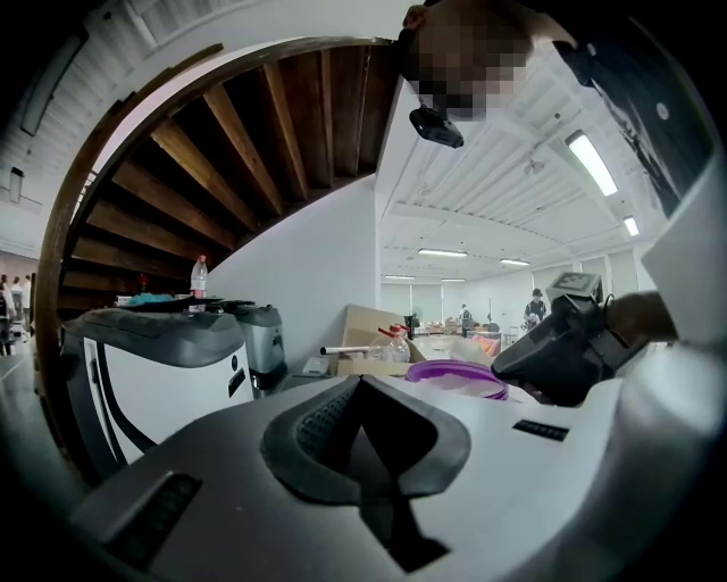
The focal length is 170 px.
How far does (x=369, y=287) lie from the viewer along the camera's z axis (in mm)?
1589

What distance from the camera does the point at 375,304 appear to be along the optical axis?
1592 millimetres

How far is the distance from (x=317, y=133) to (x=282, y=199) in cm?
66.4

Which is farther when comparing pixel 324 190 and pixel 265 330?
pixel 324 190

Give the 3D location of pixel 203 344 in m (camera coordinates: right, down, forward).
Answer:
(-0.392, 0.137, 0.341)

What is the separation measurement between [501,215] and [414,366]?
3235 millimetres

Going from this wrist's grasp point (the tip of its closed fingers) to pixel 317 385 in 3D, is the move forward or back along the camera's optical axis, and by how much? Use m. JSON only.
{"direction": "back", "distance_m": 0.019}

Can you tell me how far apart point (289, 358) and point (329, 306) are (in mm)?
606

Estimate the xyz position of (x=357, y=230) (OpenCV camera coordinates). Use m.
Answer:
(-0.003, -0.584, 1.578)

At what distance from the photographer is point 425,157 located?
4.575ft

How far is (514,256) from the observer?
3.522 meters

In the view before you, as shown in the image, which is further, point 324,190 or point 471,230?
point 471,230

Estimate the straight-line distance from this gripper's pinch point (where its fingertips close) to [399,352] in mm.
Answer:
887

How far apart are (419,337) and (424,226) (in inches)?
168.56

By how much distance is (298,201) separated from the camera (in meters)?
1.448

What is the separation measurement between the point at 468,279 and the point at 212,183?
5906 millimetres

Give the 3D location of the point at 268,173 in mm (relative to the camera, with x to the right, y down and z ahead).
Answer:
(-653, -870, 1032)

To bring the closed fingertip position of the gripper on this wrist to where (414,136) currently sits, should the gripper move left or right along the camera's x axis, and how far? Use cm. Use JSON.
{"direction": "right", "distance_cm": 41.3}

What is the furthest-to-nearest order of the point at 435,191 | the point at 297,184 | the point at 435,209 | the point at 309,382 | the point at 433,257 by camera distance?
the point at 433,257 > the point at 435,209 > the point at 435,191 > the point at 297,184 > the point at 309,382

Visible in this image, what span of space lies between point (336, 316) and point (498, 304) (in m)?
5.500

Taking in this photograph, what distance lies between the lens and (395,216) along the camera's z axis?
7.526 ft

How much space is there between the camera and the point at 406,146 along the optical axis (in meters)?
1.081

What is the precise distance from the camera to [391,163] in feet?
4.195

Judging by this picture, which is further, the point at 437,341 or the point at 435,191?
the point at 437,341

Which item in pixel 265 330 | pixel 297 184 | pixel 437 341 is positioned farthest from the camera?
pixel 437 341

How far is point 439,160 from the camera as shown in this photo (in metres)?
1.412

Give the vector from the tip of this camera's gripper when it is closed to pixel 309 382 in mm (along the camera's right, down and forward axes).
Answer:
(-174, 263, 433)
